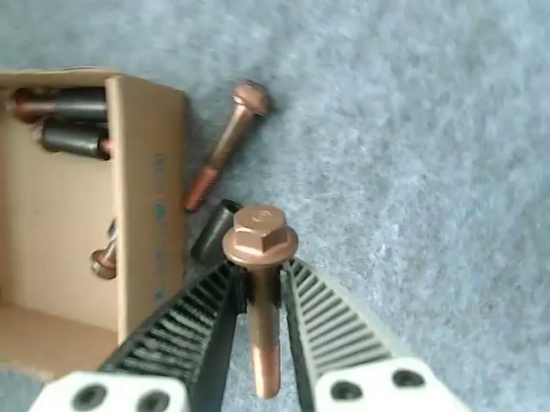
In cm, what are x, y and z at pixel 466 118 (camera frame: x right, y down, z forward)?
(8.1, -3.7, 16.4)

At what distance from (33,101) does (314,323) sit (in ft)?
0.688

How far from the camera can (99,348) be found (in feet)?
0.742

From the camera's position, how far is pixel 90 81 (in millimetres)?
186

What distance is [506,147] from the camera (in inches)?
6.36

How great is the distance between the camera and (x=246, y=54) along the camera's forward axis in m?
0.189

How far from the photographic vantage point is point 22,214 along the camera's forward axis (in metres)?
0.253

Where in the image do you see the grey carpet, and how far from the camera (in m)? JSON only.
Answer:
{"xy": [412, 145], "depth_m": 0.173}

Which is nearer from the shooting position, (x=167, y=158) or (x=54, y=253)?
(x=167, y=158)

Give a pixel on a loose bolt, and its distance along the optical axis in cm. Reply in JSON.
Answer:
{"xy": [225, 145], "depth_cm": 19.2}

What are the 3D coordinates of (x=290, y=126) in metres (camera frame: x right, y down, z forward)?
(0.008, -0.038, 0.189)

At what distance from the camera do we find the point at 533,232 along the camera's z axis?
0.164m

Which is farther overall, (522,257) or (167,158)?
(167,158)

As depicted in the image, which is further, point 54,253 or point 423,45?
point 54,253

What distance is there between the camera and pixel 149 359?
8.5 centimetres

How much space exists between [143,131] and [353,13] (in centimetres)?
10.6

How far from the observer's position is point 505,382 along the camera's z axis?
177 millimetres

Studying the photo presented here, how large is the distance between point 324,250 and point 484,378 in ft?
0.307

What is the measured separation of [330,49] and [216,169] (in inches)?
3.11

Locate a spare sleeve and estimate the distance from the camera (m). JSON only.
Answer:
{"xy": [212, 230], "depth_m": 0.196}

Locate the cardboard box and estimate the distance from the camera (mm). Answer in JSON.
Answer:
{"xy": [142, 196], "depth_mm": 177}
